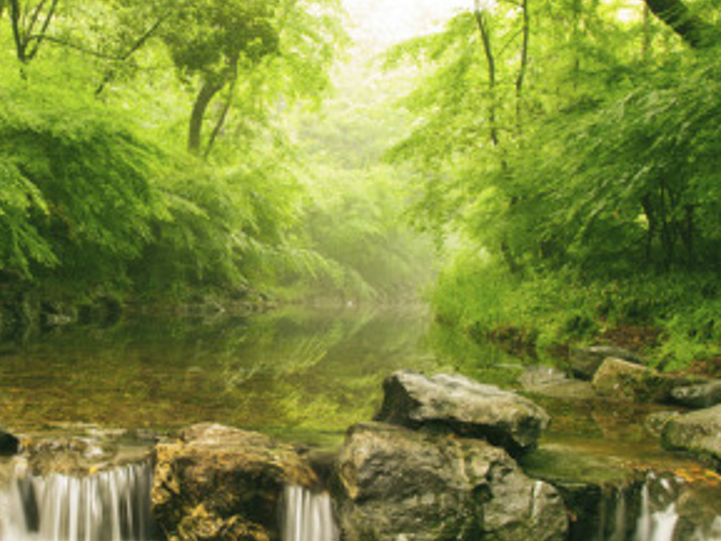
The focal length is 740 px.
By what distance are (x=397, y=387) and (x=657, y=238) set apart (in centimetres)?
882

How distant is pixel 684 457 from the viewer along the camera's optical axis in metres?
6.16

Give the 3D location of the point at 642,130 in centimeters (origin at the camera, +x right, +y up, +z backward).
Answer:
(288, 154, -930)

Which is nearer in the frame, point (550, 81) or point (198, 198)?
point (550, 81)

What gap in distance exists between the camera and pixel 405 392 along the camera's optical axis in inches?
229

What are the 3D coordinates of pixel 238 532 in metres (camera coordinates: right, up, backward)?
(-0.78, -1.63, -4.56)

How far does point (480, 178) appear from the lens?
13.7m

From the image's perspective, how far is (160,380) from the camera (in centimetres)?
876

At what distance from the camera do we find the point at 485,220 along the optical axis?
15.1m

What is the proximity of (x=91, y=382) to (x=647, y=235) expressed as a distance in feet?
29.2

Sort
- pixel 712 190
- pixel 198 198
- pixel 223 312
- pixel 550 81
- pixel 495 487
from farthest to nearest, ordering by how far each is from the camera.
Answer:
pixel 223 312 → pixel 198 198 → pixel 550 81 → pixel 712 190 → pixel 495 487

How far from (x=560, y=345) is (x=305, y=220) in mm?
22563

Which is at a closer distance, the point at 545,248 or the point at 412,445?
the point at 412,445

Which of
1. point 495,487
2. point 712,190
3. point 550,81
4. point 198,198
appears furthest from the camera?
point 198,198

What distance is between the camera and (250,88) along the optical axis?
20.7m

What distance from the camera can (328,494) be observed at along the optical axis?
16.5 feet

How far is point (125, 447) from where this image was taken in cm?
525

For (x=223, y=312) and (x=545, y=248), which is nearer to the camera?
(x=545, y=248)

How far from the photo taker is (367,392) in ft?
30.4

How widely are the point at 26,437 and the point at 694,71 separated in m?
7.61

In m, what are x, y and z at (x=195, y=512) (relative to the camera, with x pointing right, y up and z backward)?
(-1.05, -1.52, -4.53)

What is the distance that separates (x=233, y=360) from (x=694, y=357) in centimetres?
584

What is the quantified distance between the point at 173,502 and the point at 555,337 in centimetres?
894
